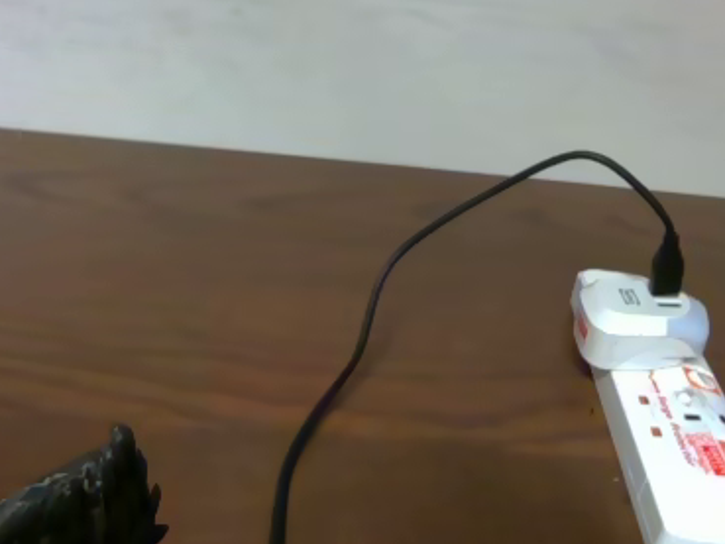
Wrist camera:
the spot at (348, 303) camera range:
43.4 centimetres
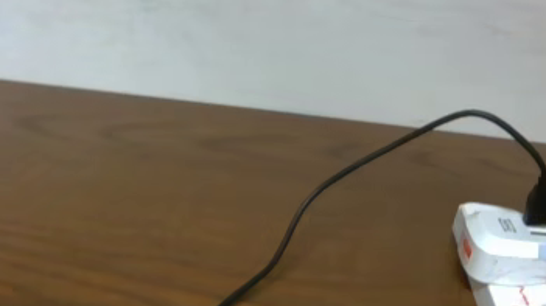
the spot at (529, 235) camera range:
32.8 centimetres
